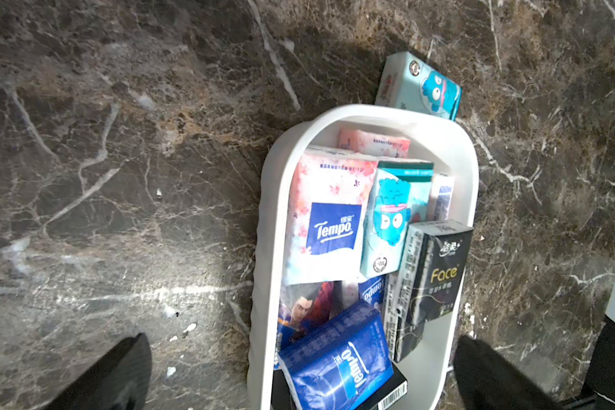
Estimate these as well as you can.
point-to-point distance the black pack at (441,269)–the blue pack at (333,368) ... 93 millimeters.
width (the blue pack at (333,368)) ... 70 millimeters.
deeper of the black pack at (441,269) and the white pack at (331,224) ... The black pack.
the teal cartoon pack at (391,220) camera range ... 194 millimeters.
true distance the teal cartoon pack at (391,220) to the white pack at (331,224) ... 46 millimeters.
